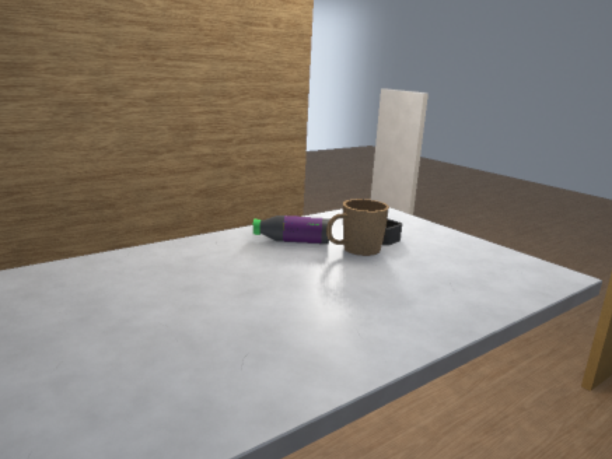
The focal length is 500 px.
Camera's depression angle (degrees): 19°
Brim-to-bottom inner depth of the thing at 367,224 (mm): 85 millimeters
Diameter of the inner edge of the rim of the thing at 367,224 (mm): 75 millimeters
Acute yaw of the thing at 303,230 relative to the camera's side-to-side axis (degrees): 2°
